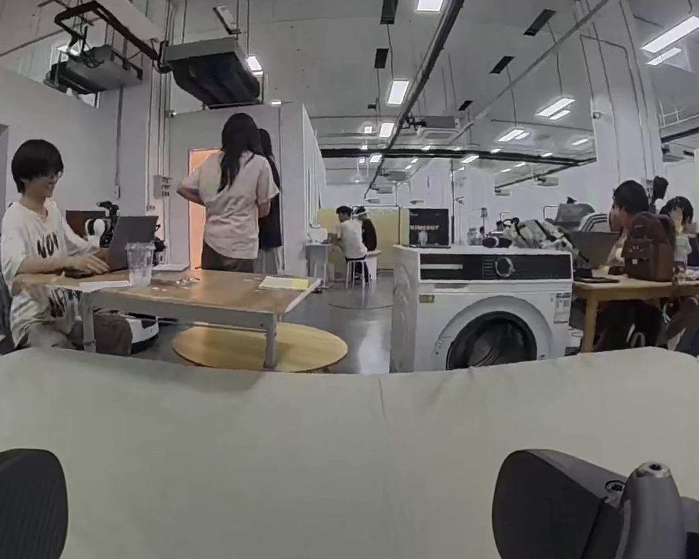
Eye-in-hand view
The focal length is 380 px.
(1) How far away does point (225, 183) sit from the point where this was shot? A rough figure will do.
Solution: About 2.0 meters
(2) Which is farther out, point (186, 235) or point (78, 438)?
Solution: Point (186, 235)
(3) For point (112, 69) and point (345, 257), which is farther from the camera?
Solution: Point (345, 257)
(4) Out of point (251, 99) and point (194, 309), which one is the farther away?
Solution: Point (251, 99)
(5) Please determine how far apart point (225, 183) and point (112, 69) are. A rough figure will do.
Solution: About 4.2 meters
